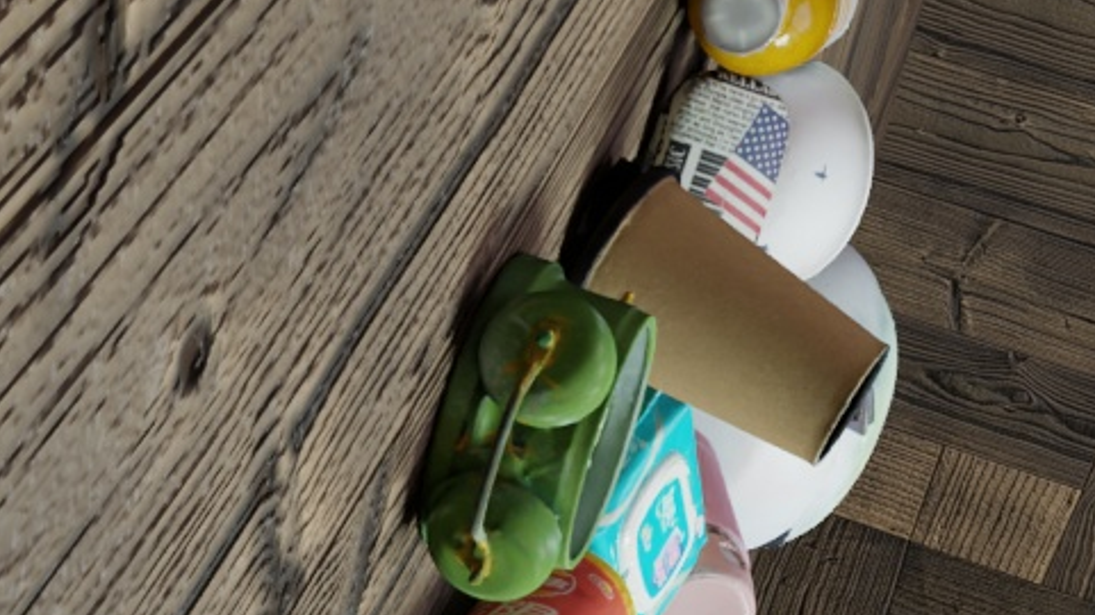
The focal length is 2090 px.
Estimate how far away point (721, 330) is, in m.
0.84
